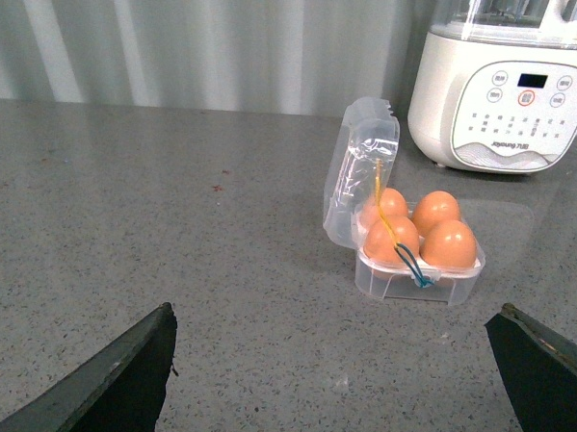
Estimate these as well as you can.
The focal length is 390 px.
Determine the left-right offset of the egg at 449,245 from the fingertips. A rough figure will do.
I'd say 10 centimeters right.
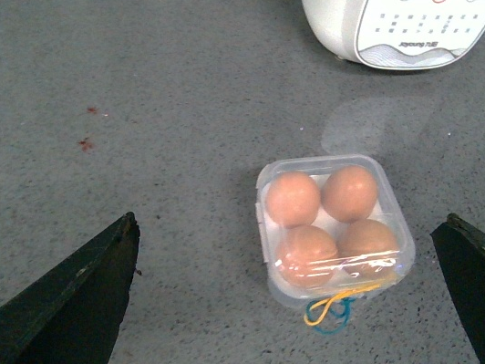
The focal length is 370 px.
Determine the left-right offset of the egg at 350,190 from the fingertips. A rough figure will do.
I'd say 6 centimeters right.
